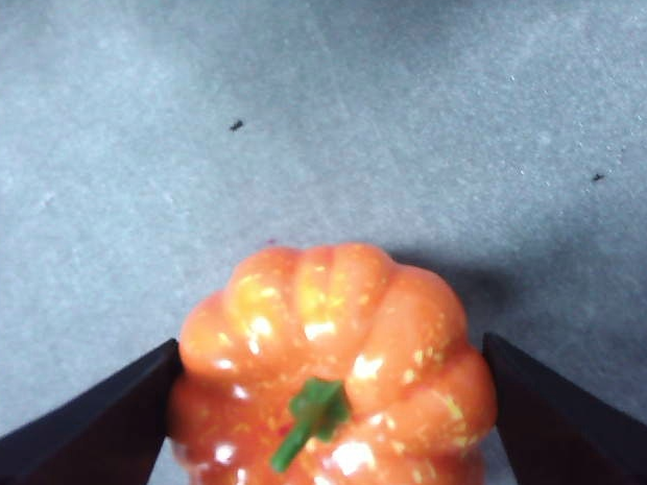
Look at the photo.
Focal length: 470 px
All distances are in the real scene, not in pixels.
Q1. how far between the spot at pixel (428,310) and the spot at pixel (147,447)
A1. Approximately 68 millimeters

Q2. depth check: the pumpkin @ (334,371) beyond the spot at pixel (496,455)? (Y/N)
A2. N

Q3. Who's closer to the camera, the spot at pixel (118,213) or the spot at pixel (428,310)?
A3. The spot at pixel (428,310)

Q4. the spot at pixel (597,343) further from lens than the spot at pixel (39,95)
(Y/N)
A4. N

